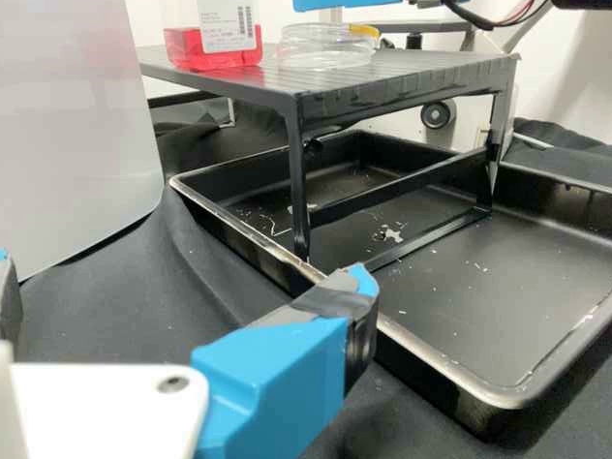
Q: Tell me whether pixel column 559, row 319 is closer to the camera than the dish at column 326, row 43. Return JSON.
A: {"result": true}
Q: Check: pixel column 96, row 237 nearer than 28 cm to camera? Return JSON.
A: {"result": false}
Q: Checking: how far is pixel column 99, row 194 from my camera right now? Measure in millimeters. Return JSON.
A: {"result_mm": 408}
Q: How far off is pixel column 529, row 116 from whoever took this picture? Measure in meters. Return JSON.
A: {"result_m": 0.69}
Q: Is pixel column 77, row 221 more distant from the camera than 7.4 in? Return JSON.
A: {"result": true}
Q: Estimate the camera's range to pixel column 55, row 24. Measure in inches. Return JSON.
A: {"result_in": 14}
